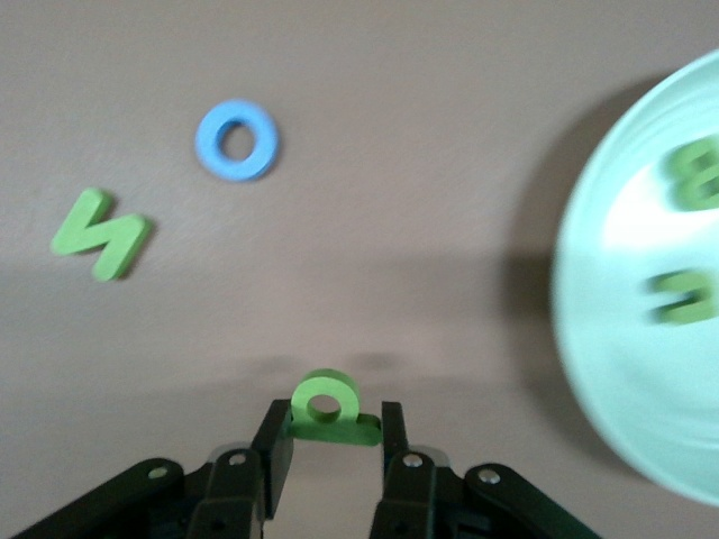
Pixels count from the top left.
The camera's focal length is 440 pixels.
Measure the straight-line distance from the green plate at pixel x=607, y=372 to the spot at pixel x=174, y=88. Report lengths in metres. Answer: 0.227 metres or so.
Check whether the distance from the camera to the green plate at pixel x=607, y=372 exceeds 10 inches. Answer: No.
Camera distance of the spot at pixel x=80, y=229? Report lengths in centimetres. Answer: Somewhere near 18.2 centimetres.
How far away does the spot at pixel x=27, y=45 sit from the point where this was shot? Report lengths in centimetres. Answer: Looks like 18.4 centimetres.
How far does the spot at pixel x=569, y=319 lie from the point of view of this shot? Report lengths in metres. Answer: Looks like 0.179 metres.
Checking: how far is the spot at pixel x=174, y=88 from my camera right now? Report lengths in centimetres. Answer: 18.8 centimetres from the camera.
